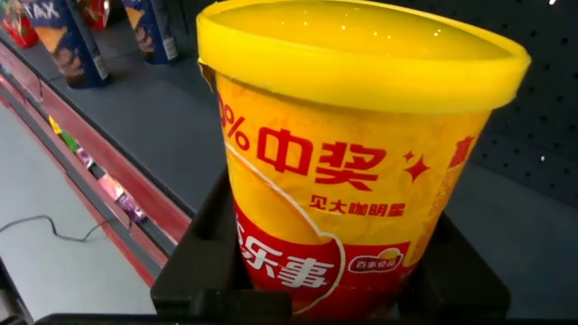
* **camera depth of the point at [48, 58]:** 567 mm
* **d(the point at [48, 58], the point at [107, 159]):** 344 mm
* **closer one (the point at [527, 189], the point at [40, 229]):** The point at [527, 189]
* **the point at [107, 159] vs the point at [562, 39] closest:** The point at [562, 39]
